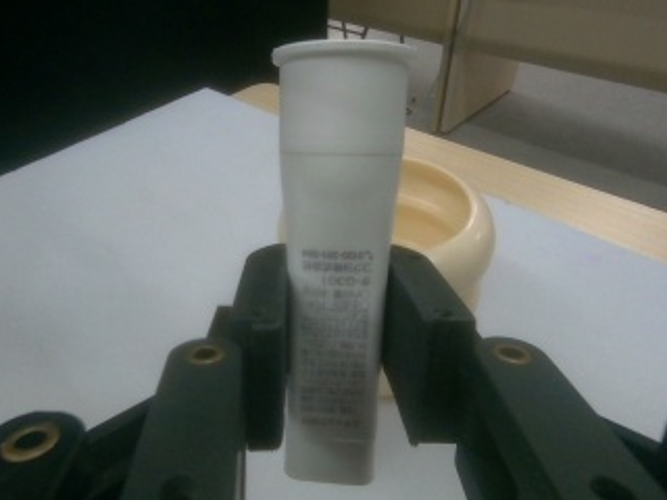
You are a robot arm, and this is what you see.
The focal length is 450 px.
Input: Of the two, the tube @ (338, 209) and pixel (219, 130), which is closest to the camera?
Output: The tube @ (338, 209).
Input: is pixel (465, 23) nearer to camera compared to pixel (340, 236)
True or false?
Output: False.
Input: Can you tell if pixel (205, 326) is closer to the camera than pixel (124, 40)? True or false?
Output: True.
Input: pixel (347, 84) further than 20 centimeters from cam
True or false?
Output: False.
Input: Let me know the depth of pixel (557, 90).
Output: ~217.4 centimeters.
